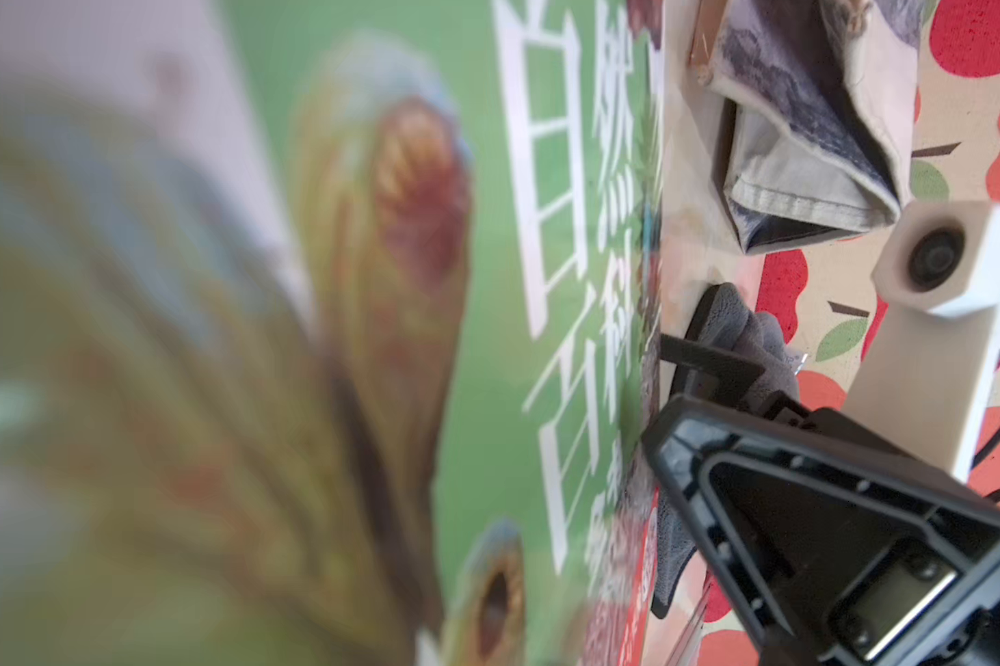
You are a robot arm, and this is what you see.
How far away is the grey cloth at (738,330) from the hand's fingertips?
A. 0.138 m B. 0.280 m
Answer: B. 0.280 m
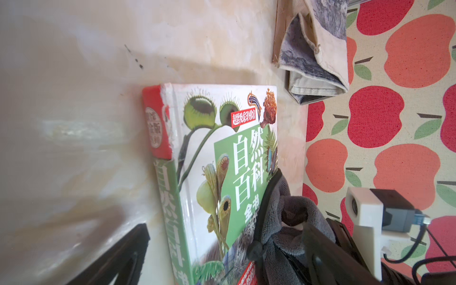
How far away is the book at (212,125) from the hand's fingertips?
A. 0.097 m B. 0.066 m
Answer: B. 0.066 m
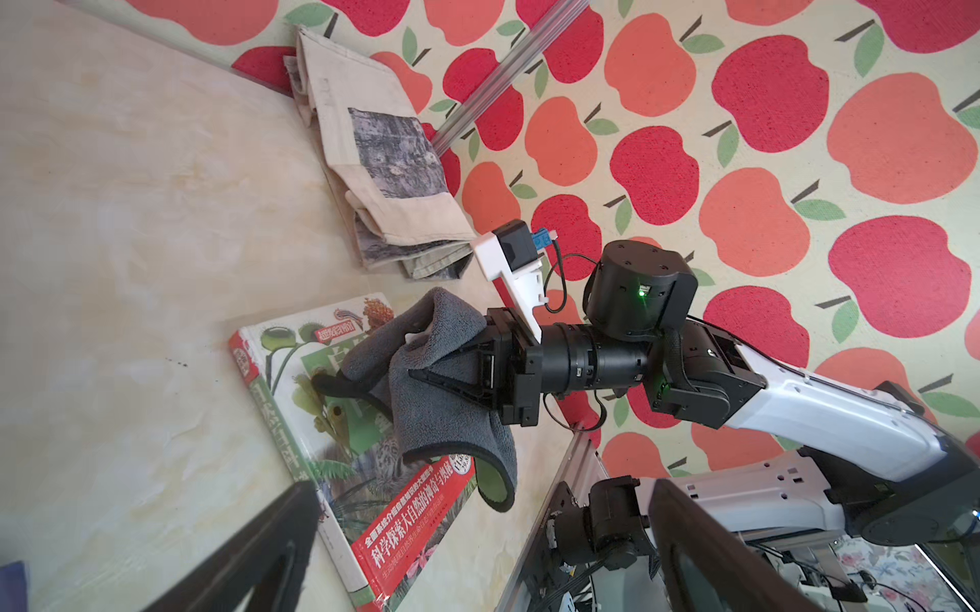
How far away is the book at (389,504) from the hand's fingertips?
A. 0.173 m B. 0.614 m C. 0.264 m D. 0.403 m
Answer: C. 0.264 m
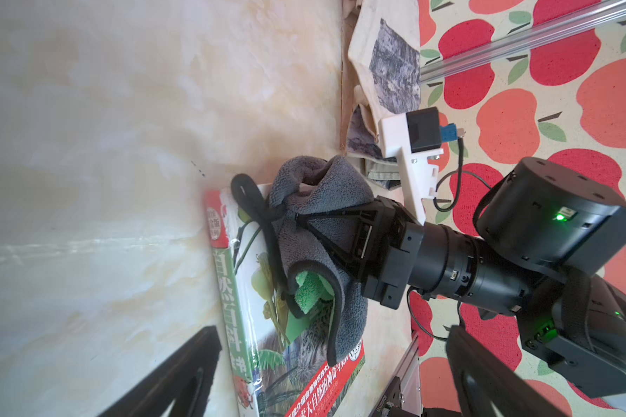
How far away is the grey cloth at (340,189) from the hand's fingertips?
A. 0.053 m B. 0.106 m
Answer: B. 0.106 m
